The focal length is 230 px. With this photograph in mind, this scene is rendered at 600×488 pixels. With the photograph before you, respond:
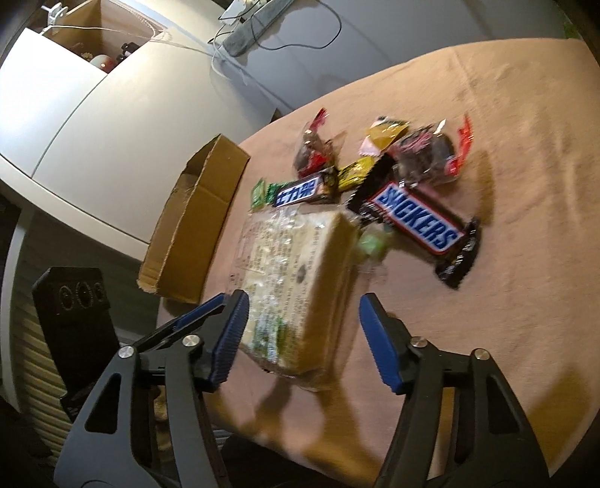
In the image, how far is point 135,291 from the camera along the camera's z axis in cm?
46.7

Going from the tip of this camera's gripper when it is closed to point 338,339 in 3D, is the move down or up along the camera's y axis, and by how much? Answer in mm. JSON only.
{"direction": "down", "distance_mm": 34}

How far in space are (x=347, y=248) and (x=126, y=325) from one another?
0.593 metres

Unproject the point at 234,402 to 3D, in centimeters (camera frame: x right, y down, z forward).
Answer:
(-6.6, 16.2, 17.9)

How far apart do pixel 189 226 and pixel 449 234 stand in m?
0.275

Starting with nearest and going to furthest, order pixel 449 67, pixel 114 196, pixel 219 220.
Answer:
pixel 449 67 < pixel 219 220 < pixel 114 196

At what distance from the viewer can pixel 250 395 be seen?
0.172m

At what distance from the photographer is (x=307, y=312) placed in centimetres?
13.4

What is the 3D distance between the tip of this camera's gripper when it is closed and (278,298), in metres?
0.027

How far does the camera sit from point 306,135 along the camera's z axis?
0.691 ft

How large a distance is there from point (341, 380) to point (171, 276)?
8.71 inches

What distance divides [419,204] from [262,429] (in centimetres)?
21.3

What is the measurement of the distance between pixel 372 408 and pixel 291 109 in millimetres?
876

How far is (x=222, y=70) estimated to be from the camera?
0.574 m

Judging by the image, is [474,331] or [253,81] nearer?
[474,331]

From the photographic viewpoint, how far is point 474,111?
0.435 feet

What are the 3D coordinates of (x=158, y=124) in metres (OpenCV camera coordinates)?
(-0.342, -0.271, 0.427)

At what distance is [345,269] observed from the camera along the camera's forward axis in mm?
154

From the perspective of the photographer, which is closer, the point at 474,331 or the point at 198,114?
the point at 474,331

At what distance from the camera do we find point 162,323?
13.84 inches

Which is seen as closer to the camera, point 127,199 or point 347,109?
point 347,109

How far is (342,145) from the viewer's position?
222 millimetres

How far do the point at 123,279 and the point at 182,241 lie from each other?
0.361m

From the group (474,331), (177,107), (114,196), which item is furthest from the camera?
(177,107)

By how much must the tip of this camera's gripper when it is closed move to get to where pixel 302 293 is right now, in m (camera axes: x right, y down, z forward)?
(0.000, -0.003, 0.010)

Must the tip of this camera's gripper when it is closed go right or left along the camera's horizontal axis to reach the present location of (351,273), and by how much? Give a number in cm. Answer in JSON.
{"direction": "right", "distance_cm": 3.5}

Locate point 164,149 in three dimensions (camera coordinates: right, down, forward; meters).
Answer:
(-0.319, -0.207, 0.443)
